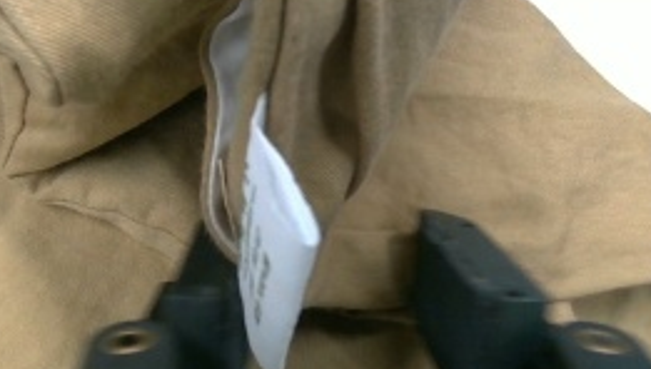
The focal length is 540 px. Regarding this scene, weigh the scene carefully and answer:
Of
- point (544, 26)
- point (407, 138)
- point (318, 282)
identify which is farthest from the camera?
point (544, 26)

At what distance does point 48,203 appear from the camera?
93 mm

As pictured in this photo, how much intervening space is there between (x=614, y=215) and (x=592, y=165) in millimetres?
13

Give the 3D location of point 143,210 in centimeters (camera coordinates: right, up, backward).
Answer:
(-3.3, -0.5, -9.5)

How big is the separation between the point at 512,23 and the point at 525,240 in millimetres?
67

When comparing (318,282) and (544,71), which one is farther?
(544,71)

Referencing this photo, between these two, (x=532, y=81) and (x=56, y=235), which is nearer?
(x=56, y=235)

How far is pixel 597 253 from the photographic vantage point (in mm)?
103

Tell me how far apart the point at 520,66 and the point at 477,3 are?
0.081 feet

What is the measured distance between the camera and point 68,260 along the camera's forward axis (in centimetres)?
9.1

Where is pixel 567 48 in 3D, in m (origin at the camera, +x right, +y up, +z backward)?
(0.060, 0.034, -0.142)

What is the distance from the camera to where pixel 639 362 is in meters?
0.066

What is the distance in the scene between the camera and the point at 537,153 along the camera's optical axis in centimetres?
11.6

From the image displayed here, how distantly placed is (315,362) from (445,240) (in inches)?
1.18

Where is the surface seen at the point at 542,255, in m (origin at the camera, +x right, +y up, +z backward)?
(0.040, -0.013, -0.103)

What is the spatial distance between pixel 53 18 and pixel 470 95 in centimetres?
8.5

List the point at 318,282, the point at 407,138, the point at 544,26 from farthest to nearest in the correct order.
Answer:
the point at 544,26 > the point at 407,138 > the point at 318,282

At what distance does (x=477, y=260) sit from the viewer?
0.084 metres

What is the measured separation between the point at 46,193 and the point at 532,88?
10.5 cm

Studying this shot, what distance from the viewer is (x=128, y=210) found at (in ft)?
0.309

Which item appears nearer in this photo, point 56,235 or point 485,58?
point 56,235

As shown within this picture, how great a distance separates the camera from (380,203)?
10.3 centimetres

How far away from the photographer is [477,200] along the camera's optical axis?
4.28 inches
